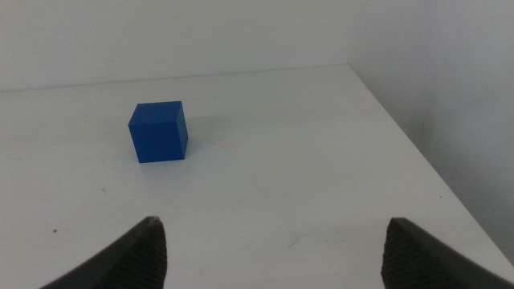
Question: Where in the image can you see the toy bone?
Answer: I can't tell, because I don't see any toy bone.

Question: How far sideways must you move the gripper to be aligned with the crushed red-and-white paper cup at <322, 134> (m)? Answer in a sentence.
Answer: No crushed red-and-white paper cup in view, so I can't say.

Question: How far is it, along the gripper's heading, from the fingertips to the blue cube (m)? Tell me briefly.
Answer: Approx. 0.27m.

